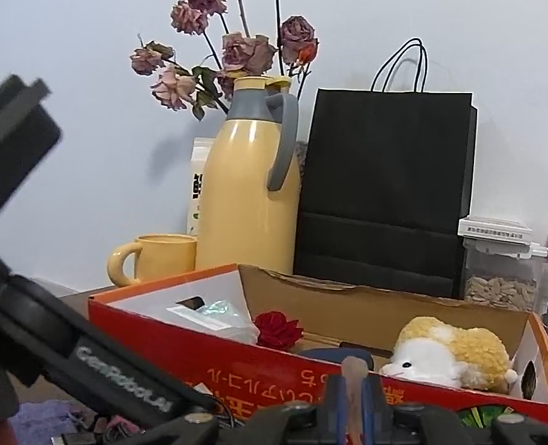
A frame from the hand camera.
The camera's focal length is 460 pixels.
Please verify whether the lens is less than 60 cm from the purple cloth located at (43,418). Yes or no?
yes

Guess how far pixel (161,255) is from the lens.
Depth: 63.1 cm.

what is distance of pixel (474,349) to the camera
Pixel (474,349) sits about 34.5 cm away.

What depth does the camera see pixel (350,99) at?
68.8 cm, roughly.

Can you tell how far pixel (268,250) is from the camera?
I'd say 60.5 cm.

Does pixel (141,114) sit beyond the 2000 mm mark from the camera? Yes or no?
no

